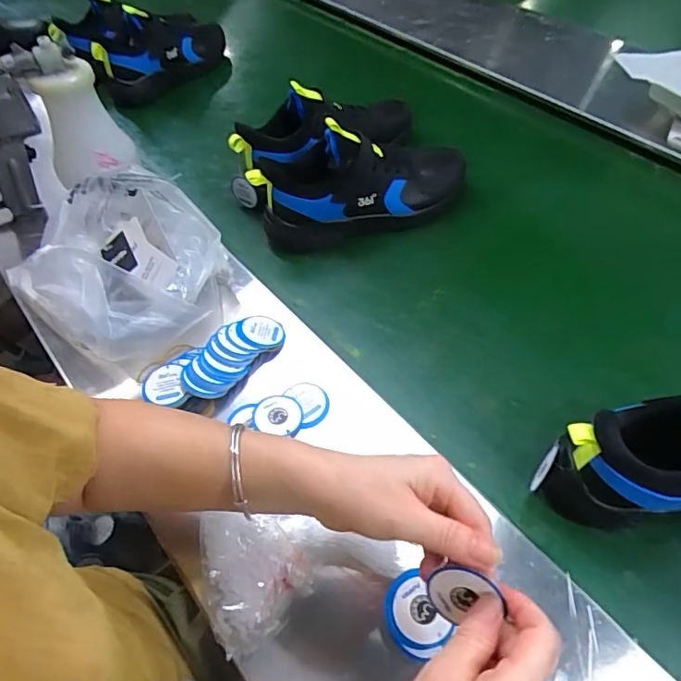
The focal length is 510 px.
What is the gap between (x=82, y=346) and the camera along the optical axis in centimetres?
54.8

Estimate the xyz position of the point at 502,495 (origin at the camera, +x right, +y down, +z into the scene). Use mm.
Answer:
(152, 145, 481)

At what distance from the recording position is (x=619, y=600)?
0.432m

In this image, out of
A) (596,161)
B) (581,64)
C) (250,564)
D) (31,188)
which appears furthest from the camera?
(581,64)

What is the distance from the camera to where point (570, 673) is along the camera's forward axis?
1.248 ft

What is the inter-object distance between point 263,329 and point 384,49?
2.345 ft

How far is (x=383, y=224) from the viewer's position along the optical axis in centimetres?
68.5

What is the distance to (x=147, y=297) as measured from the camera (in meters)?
0.537

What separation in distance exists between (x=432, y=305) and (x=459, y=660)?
1.343ft

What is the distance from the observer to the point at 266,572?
1.297ft

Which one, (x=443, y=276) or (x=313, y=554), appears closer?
(x=313, y=554)

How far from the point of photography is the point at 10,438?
0.291 metres

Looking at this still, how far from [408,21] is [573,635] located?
3.329ft

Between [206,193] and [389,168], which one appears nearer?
[389,168]

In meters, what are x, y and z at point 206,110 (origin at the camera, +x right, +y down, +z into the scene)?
(-0.234, -0.403, 0.894)

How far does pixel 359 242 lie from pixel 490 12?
0.610m

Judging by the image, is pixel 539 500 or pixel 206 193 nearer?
pixel 539 500

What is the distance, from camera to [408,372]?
0.569m

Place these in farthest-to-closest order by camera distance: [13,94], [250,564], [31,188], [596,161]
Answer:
[596,161] > [31,188] > [13,94] > [250,564]

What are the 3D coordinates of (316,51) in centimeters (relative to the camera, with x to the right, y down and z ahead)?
(-5.4, -64.7, 113.3)

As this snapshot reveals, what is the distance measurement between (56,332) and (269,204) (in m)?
0.289

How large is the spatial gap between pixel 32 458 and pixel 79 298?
0.257 meters

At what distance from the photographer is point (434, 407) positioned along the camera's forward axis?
21.28 inches
